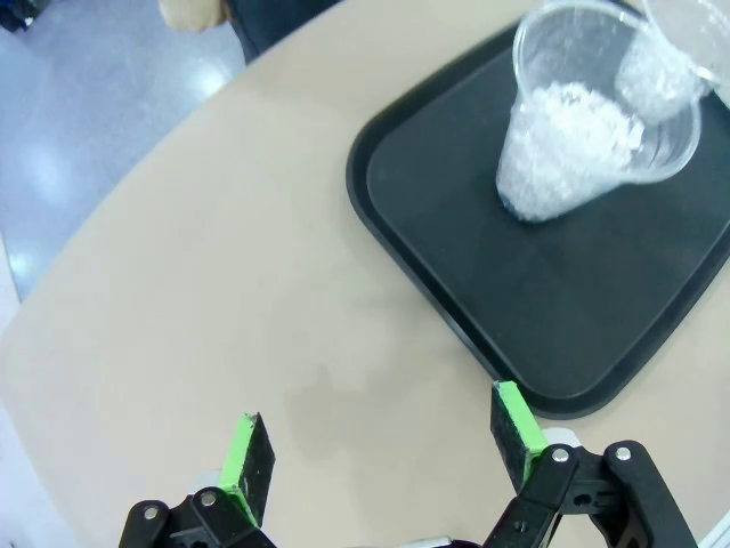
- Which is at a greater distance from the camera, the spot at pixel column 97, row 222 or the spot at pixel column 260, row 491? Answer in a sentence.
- Comparing the spot at pixel column 97, row 222 with the spot at pixel column 260, row 491, the object at greater depth is the spot at pixel column 97, row 222.
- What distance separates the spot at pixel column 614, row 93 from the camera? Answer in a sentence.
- From where the picture was taken, the spot at pixel column 614, row 93 is about 7.0 inches away.
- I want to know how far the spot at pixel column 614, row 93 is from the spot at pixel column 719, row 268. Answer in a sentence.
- The 3D distance between the spot at pixel column 614, row 93 and the spot at pixel column 719, row 268 comes to 7.5 inches.
